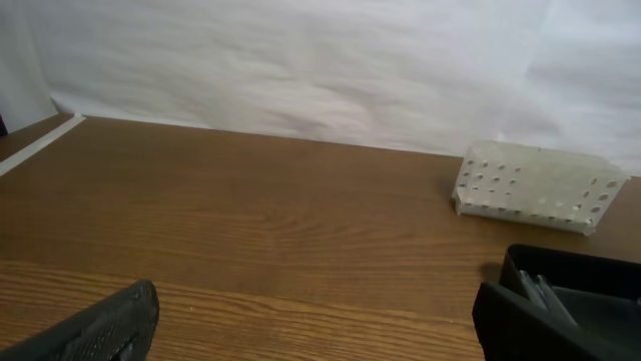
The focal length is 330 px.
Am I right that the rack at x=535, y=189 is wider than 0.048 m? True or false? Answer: true
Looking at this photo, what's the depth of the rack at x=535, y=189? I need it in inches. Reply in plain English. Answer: The z-distance from the camera to the rack at x=535, y=189 is 17 in.
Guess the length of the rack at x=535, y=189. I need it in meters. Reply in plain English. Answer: The object referred to as the rack at x=535, y=189 is roughly 0.20 m long.
